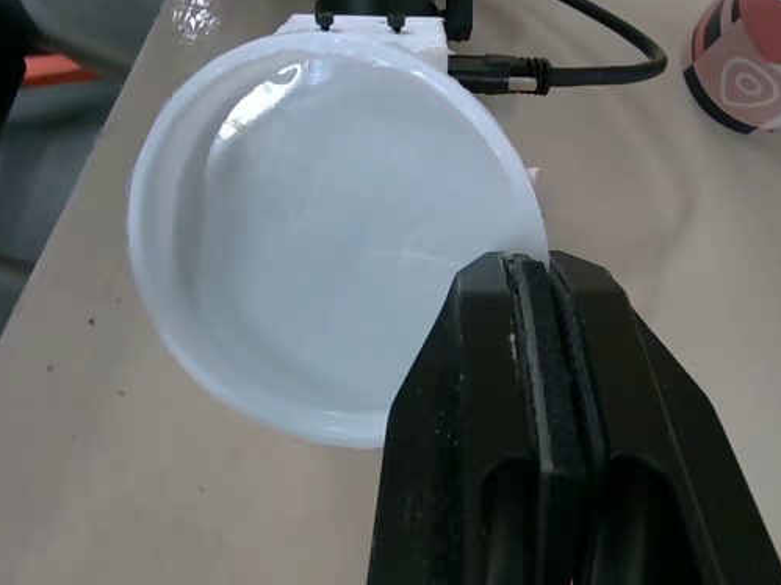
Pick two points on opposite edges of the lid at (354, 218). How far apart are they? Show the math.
Actual size ≈ 7.0 cm
Edges: (160, 335), (501, 130)
Apparent size = √((501 - 160)² + (335 - 130)²) = 398 px
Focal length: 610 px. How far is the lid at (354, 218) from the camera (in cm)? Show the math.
Distance = focal length · actual size / apparent size = 610 · 7.0 / 398 = 10.7 cm
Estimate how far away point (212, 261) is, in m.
0.116
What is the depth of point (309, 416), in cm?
10.9
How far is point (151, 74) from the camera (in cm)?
26.2
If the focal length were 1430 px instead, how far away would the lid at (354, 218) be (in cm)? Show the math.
Distance = focal length · actual size / apparent size = 1430 · 7.0 / 398 = 25.2 cm
